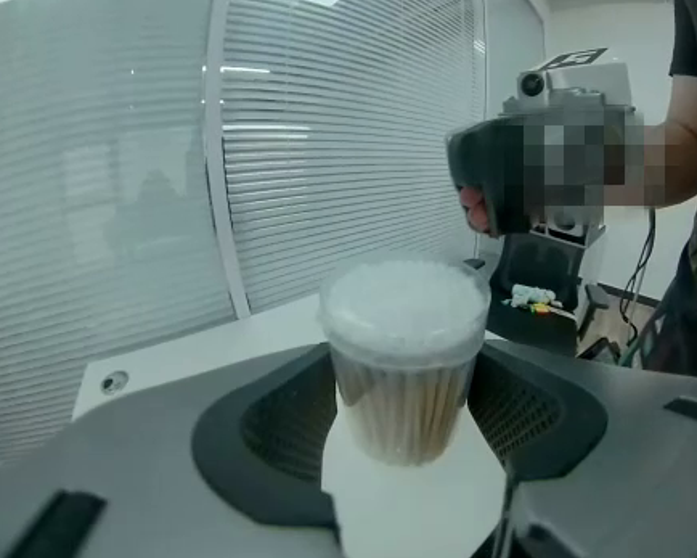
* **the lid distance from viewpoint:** 6.9 centimetres
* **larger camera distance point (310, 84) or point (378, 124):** Point (378, 124)
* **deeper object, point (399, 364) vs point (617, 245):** Point (617, 245)
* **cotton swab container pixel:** (400, 373)
